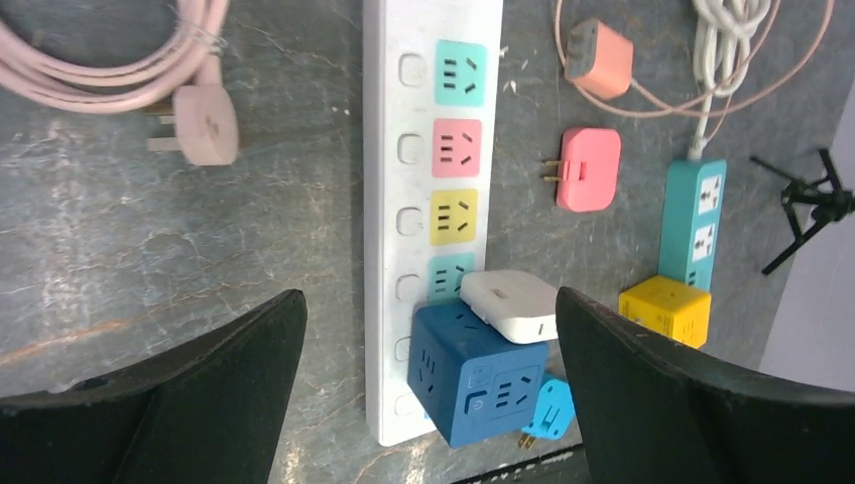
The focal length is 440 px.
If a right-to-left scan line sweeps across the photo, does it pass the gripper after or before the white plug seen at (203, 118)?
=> before
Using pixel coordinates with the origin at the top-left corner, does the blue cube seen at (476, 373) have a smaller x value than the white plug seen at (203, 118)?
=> no
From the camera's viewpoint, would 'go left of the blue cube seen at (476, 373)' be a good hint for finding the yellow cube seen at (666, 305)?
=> no
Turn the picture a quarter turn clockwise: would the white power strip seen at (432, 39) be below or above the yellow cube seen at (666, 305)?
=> above
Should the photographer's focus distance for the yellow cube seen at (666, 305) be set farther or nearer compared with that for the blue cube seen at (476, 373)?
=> farther
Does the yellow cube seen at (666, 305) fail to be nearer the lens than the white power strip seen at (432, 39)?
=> yes
